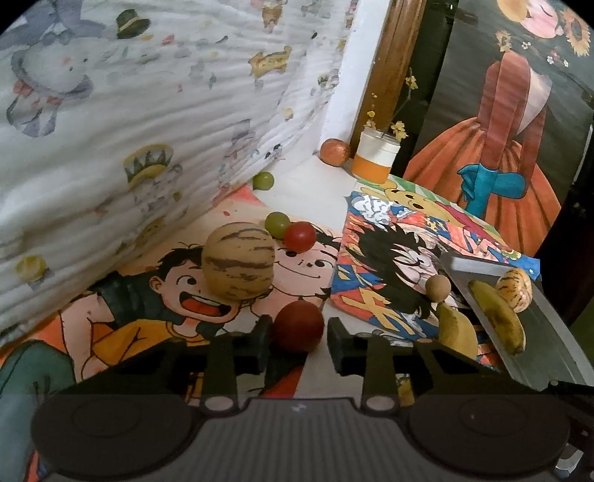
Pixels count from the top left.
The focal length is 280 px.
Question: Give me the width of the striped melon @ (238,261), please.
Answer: 4.6 cm

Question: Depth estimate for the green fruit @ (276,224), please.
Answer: 25.6 cm

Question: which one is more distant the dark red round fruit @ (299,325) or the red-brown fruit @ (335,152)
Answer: The red-brown fruit

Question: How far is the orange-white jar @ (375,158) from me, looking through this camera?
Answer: 49.5 cm

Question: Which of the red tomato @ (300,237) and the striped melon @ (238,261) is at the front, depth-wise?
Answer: The striped melon

